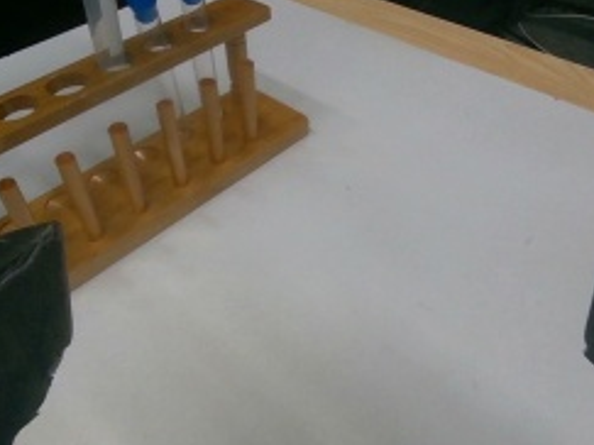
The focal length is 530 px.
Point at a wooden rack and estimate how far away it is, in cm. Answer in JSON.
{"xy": [116, 201], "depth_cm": 31.8}
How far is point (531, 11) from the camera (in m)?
1.764
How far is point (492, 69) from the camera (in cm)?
46.5
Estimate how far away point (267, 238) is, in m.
0.311
